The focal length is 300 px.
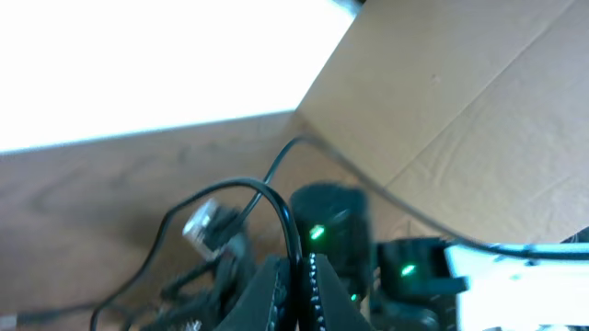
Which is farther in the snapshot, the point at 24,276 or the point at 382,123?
the point at 382,123

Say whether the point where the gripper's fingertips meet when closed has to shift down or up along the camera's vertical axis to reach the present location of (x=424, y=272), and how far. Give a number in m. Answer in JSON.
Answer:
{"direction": "down", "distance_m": 0.057}

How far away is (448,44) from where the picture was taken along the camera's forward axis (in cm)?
82.5

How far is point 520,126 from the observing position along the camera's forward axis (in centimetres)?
78.7

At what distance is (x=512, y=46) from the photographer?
0.762 m

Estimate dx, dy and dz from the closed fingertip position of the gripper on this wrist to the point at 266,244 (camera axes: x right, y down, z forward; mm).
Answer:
(-56, 113, 467)

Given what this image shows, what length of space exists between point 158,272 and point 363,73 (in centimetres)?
80.5

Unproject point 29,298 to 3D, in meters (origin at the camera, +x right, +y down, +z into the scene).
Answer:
(-0.289, 0.143, 0.320)

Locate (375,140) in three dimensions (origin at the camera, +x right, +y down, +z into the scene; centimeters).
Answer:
(25.9, -8.5, 98.1)

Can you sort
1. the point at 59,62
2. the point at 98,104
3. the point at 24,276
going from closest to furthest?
the point at 24,276 < the point at 59,62 < the point at 98,104

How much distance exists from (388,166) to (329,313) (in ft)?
3.162

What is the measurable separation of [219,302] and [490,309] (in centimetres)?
22.0

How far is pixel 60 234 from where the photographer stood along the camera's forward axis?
1.247 feet

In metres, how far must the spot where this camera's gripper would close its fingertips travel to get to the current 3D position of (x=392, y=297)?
0.193

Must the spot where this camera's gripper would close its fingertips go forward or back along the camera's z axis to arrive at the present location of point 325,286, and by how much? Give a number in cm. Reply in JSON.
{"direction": "back", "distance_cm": 2.4}

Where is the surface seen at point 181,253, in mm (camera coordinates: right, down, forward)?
(-176, 133, 455)

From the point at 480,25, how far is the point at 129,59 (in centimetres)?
83.9

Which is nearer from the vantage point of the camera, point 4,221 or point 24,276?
point 24,276

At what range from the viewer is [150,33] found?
0.449m

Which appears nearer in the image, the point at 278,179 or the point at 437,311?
the point at 437,311

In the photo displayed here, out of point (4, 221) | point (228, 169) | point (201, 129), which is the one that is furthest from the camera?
point (201, 129)

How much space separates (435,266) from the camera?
256 millimetres

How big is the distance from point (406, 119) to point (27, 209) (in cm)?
89.6

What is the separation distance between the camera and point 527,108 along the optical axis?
30.43 inches

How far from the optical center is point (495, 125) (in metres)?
0.814

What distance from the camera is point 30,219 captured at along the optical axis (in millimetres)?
375

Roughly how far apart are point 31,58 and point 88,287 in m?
0.285
